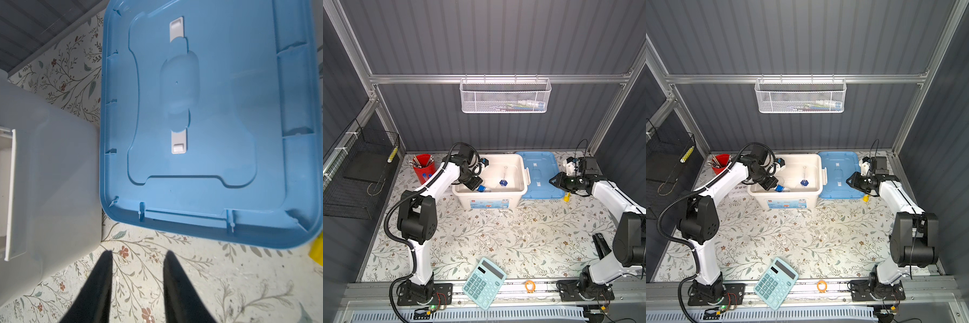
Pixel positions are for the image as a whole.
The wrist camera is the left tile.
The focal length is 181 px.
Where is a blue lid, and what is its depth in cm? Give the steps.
Location: (210, 112)
Endpoints: (101, 124), (321, 124)
Size in pixels = 321 - 101 = 220 px
Actual size ≈ 25.2 cm
Distance from the camera = focal length × actual size / size in pixels = 181 × 25.2 / 220 = 20.7 cm
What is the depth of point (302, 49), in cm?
16.2
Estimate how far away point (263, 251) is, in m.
0.17
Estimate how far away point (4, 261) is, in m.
0.15
